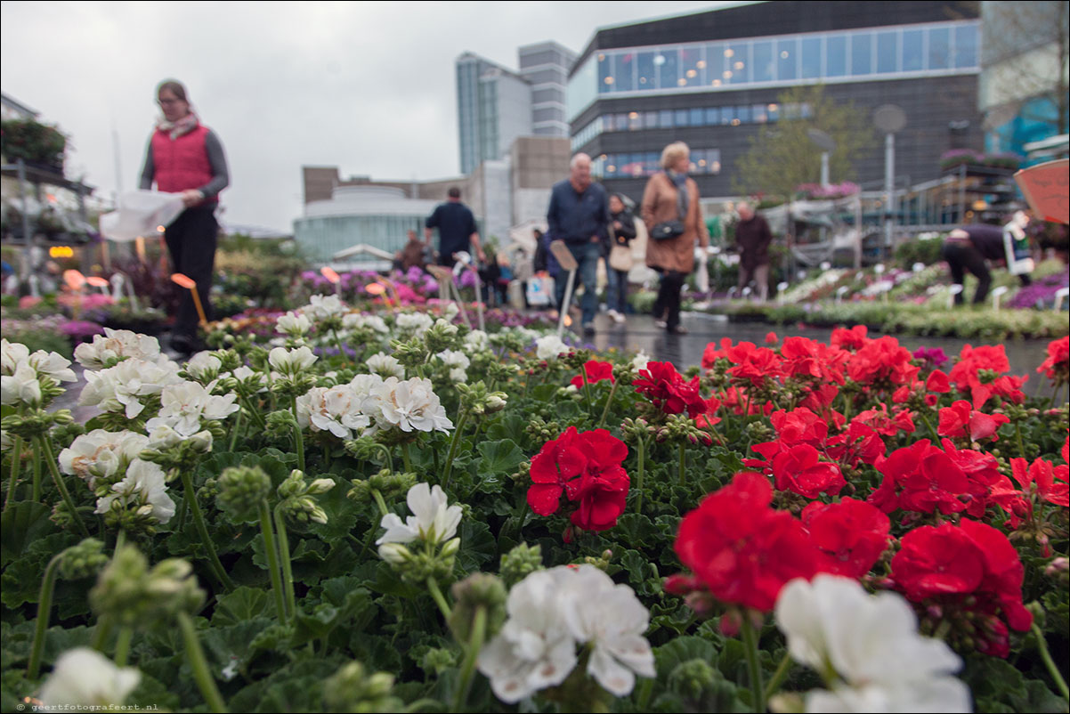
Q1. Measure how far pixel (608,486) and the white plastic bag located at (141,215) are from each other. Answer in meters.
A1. 3.88 metres

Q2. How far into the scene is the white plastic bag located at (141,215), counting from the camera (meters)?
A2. 4.70 metres

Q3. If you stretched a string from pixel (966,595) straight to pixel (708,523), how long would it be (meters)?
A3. 0.59 metres

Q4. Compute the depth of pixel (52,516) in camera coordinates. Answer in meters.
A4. 1.88 metres

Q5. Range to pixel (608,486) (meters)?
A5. 1.87 metres

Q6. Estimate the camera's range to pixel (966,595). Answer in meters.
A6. 1.61 metres

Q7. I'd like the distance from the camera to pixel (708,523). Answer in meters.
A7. 1.44 metres

